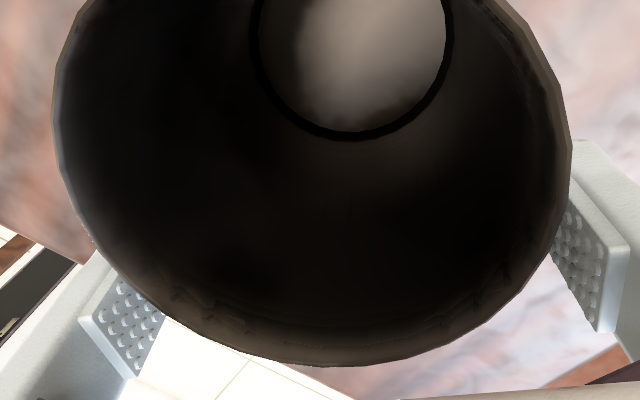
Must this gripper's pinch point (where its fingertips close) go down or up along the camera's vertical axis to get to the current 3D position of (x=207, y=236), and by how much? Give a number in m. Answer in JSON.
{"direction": "down", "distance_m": 0.024}

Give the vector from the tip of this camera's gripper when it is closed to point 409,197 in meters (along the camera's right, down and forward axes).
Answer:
(0.025, 0.012, 0.008)

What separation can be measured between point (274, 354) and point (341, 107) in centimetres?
13.7

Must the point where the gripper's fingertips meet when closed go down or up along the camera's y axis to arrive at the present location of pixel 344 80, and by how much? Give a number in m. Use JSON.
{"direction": "up", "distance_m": 0.045}

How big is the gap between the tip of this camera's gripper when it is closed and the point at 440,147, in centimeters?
4.1

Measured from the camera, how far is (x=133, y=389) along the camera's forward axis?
1.76 metres

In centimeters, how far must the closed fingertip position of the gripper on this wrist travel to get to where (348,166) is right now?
4.9

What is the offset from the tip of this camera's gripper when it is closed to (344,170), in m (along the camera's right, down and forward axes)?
(0.004, 0.000, 0.045)

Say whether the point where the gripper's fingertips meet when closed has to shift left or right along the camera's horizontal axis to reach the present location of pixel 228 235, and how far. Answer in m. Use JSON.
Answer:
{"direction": "left", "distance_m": 0.036}

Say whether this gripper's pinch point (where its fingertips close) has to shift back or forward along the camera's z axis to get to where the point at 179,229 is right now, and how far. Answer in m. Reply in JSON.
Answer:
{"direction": "back", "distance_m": 0.025}

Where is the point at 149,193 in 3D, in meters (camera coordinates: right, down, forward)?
(-0.045, -0.002, 0.113)

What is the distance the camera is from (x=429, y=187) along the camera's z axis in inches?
5.83

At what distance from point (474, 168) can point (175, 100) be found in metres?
0.09

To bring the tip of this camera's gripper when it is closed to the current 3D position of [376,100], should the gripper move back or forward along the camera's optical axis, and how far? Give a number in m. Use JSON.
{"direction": "forward", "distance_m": 0.064}

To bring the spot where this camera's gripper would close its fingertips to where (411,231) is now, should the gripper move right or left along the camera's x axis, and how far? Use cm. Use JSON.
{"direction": "right", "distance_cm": 2.2}

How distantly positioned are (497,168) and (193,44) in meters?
0.10

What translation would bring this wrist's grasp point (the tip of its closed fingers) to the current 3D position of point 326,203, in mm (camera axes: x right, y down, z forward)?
(-5, 14, 23)

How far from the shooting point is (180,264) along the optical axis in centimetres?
11.4

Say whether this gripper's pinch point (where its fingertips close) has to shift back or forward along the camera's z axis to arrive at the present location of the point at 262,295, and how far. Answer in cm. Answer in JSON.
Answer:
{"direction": "back", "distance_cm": 2.2}

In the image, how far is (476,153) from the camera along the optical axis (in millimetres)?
126
